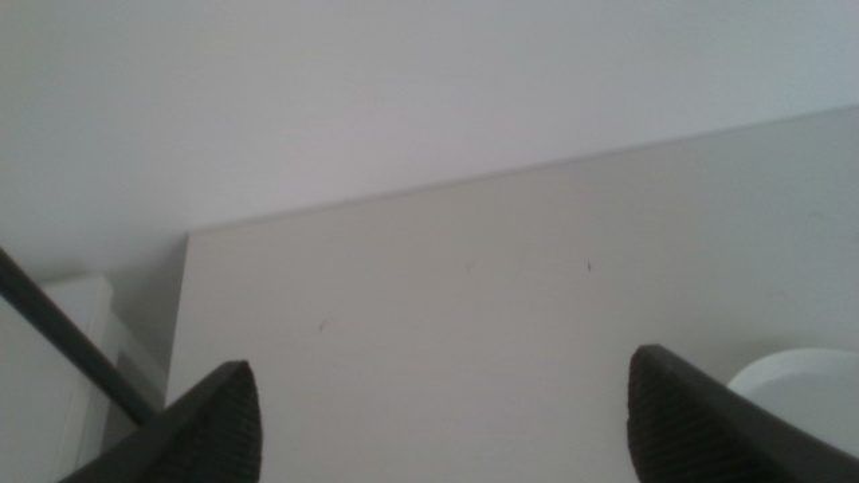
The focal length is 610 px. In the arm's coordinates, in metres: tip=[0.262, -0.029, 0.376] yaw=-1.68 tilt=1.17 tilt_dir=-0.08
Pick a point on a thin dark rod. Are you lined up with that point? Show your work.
Thin dark rod: at (22, 293)
Going straight down, the gripper lands: below the picture
Error right in the picture ≈ -0.267 m
Error up in the picture ≈ 0.184 m
Picture right, in the arm's axes = (cos(yaw), sin(yaw)) = (cos(-1.68), sin(-1.68)) = (-0.109, -0.994)
Picture up, in the arm's axes = (-sin(yaw), cos(yaw)) = (0.994, -0.109)
Move = error right * picture right + error up * picture up = -0.267 * (-0.109, -0.994) + 0.184 * (0.994, -0.109) = (0.212, 0.245) m
Target = tip + move = (0.262, -0.029) + (0.212, 0.245) = (0.474, 0.216) m
Distance to move = sqrt(0.212^2 + 0.245^2) = 0.324 m
Lined up (within 0.02 m)? 0.324 >= 0.02, so no
